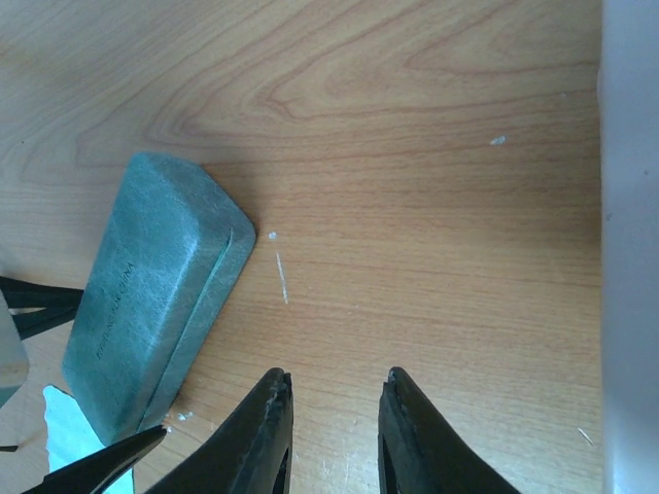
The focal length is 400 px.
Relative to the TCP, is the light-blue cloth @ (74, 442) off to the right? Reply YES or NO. NO
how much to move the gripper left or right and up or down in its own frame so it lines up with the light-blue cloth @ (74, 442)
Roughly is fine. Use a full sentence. To line the gripper up with the light-blue cloth @ (74, 442) in its own frame, it should move 21cm left and 21cm down.
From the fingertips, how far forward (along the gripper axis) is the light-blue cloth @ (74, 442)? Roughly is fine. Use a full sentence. The fingertips would draw level with the light-blue cloth @ (74, 442) after a forward move of 13cm.
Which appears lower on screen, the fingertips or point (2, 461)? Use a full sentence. Point (2, 461) is lower in the image.
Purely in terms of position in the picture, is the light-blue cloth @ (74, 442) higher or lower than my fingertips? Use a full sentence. The light-blue cloth @ (74, 442) is lower in the picture.
